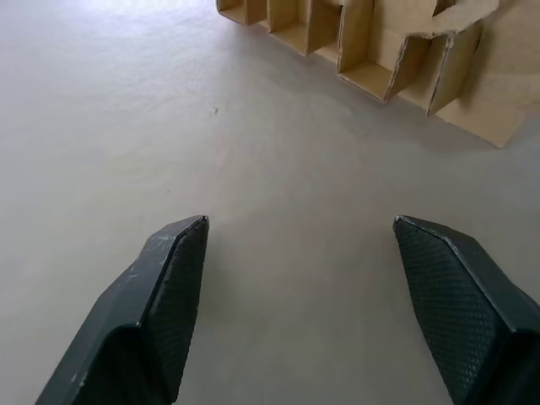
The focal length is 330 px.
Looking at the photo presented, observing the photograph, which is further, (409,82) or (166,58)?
(166,58)

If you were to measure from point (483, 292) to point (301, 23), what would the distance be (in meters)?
0.16

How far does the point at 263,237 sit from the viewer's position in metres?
0.11

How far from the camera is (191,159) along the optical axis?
0.13 m

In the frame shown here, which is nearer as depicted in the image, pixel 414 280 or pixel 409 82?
pixel 414 280

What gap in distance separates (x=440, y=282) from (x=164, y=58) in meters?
0.16

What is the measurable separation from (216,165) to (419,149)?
0.08 metres

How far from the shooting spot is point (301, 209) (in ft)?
0.37

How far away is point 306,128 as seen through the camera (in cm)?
13.7

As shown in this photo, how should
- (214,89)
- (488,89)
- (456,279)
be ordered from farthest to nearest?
(214,89) > (488,89) > (456,279)

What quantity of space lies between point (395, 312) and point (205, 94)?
0.12 metres

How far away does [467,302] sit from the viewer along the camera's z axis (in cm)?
6.6

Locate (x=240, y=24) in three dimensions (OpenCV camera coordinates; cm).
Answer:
(-1.7, -10.1, 18.2)

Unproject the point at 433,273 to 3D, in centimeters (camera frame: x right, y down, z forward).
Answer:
(3.9, 1.7, 7.9)

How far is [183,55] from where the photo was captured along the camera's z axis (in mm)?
172

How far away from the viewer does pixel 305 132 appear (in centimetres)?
13.5

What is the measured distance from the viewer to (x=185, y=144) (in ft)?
0.44

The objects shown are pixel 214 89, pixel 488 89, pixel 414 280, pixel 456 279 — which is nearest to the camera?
pixel 456 279

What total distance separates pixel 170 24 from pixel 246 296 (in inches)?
6.72

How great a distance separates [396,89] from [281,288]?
0.298 ft

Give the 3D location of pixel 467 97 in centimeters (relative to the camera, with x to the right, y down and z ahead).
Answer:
(7.6, -4.1, 12.5)

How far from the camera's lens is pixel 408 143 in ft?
0.42

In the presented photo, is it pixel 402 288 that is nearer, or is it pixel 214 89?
pixel 402 288
